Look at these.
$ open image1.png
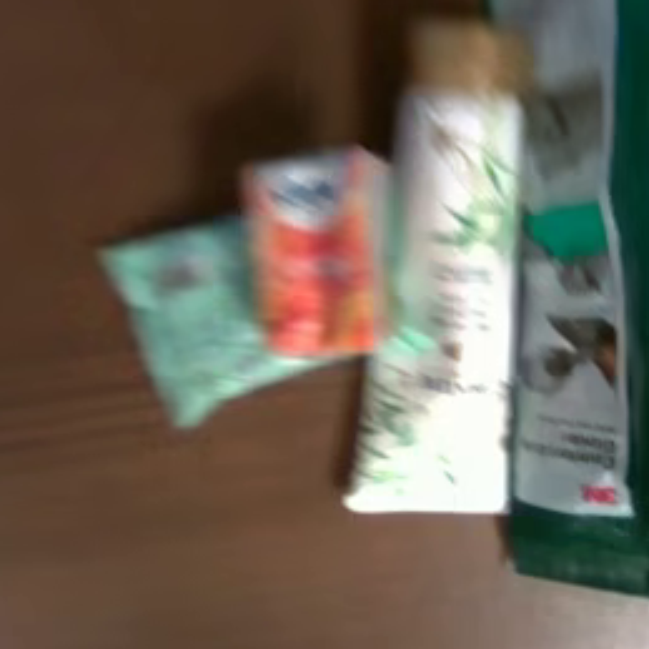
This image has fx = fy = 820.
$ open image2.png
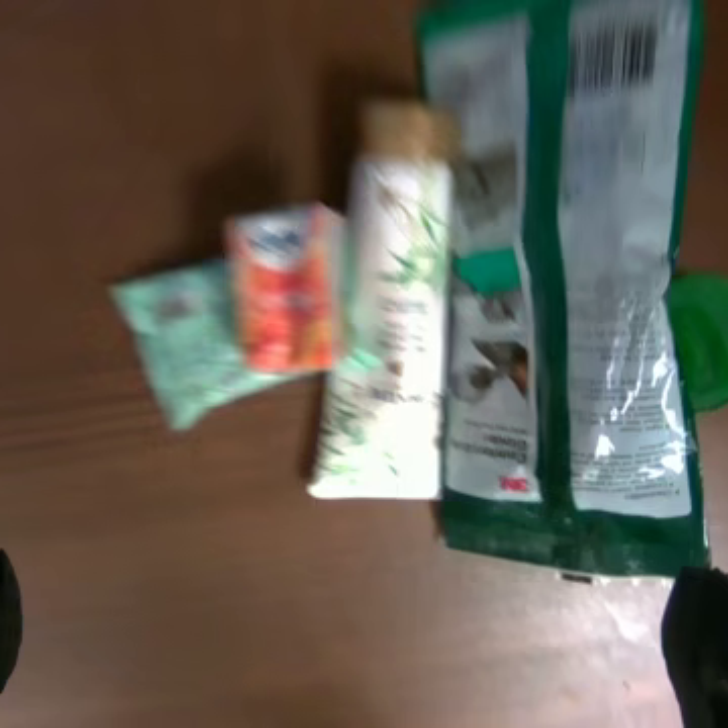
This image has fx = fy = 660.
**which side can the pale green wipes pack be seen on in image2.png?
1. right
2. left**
2.

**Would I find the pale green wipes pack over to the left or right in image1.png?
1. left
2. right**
1.

